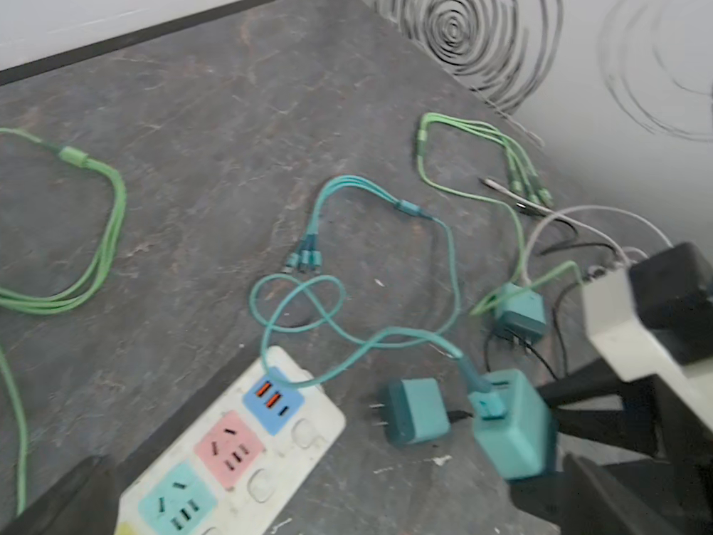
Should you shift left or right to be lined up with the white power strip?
left

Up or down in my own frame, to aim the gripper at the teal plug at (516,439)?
down

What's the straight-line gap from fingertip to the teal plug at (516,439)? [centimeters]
18.3 cm

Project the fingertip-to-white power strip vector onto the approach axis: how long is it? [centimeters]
13.1 cm

